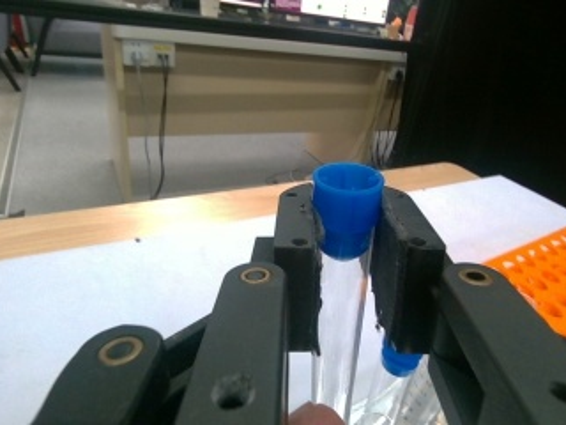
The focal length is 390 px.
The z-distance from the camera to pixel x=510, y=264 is 33.4 centimeters.
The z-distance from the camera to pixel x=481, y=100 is 133.8 centimeters.
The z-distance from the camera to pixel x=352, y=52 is 163.6 centimeters.
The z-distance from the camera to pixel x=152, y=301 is 30.8 centimeters.
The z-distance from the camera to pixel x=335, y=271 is 10.0 centimeters.
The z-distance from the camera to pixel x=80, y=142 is 223.1 centimeters.
